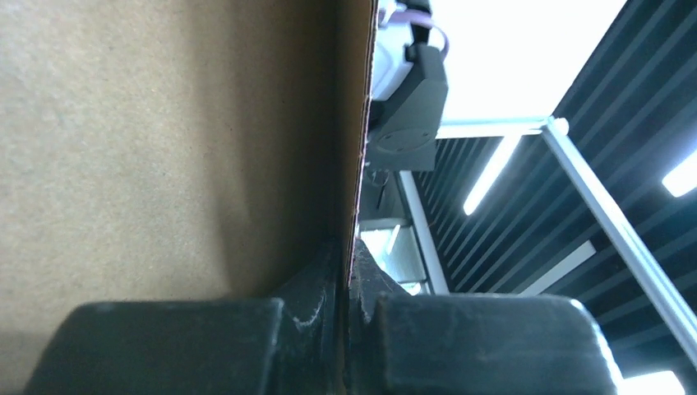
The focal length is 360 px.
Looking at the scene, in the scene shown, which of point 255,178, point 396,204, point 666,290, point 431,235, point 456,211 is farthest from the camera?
point 396,204

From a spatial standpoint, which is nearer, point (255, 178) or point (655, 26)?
point (255, 178)

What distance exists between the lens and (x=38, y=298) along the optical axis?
11.0cm

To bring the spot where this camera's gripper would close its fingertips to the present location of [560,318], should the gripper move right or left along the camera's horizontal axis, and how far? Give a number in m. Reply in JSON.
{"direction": "right", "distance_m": 0.022}

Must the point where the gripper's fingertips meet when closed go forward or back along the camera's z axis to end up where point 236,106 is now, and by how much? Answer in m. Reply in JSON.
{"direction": "back", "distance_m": 0.021}

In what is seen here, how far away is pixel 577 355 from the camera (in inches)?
1.20

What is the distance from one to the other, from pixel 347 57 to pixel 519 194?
3.133 meters

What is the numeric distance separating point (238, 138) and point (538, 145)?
295.2 centimetres

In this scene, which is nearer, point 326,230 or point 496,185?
point 326,230

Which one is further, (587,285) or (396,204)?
(396,204)

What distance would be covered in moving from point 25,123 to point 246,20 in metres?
0.074

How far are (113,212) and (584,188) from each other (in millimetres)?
926

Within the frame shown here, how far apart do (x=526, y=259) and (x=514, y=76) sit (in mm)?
2480

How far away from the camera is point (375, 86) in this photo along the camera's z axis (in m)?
0.264

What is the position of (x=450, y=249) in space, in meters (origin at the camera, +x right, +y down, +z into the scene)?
(1.176, 0.569, 4.064)

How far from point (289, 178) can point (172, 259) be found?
52 millimetres

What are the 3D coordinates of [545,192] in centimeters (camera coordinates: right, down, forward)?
(146.5, -5.2, 262.2)

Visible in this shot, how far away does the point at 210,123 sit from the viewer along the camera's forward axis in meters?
0.127

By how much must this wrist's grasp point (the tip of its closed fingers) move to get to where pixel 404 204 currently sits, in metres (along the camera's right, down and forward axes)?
(0.724, 0.040, 4.378)

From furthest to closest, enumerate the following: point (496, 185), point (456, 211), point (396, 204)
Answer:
point (396, 204), point (456, 211), point (496, 185)

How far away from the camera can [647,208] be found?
1.866 m

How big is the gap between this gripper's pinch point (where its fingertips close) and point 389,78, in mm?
150

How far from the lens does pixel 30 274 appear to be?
10.8 centimetres

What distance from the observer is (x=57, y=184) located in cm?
11.0

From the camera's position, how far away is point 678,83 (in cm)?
166.0

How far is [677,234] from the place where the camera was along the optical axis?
173.8cm

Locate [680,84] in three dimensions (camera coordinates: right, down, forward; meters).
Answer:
(1.562, -0.543, 1.656)
